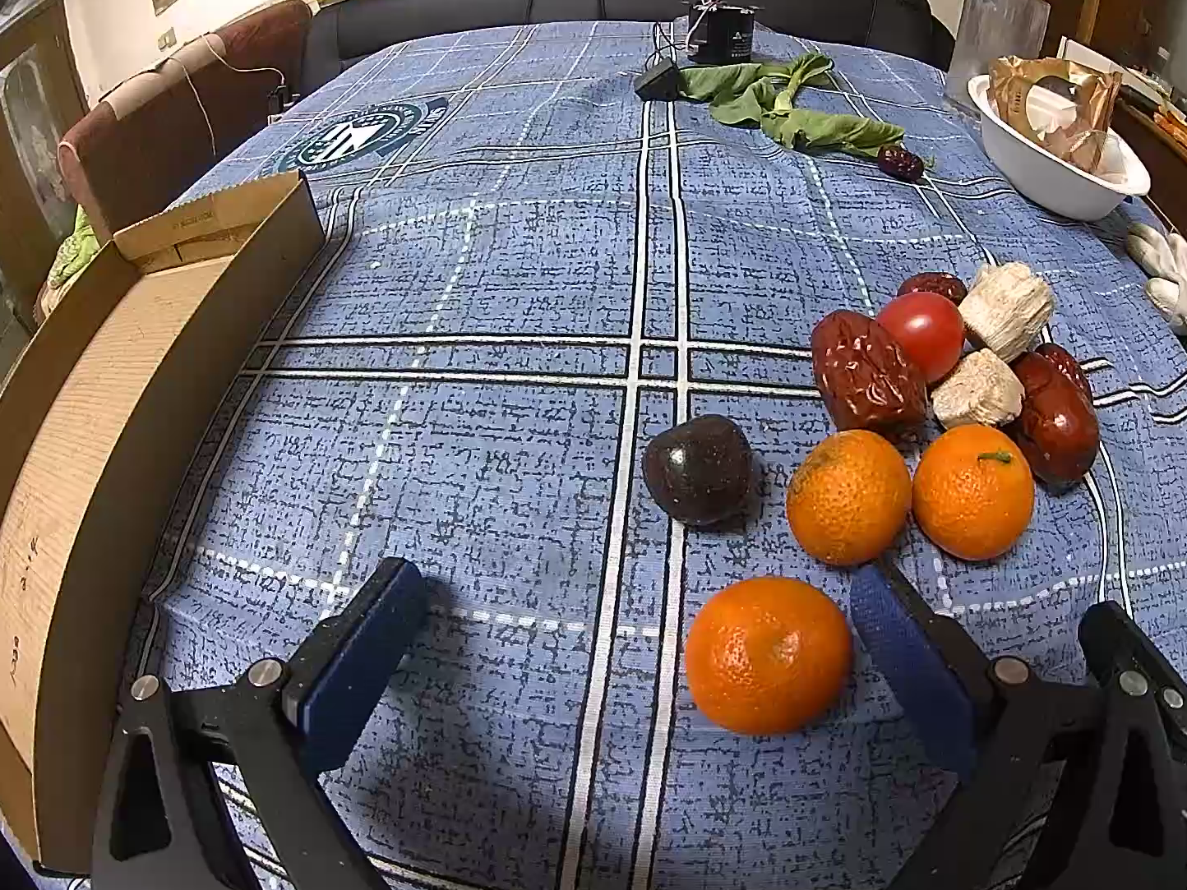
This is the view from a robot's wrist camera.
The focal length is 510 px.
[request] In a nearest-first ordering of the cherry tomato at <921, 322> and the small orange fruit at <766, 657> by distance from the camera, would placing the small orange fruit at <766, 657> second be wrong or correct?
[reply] wrong
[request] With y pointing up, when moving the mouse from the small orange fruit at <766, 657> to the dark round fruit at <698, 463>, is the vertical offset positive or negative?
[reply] positive
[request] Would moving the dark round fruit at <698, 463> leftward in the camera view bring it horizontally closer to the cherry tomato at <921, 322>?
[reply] no
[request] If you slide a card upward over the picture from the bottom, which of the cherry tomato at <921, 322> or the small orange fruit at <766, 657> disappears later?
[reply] the cherry tomato
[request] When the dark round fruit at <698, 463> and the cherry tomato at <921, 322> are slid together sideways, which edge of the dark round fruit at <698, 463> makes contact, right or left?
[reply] right
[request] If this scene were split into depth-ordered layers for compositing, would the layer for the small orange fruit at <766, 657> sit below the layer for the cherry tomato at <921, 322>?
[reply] no
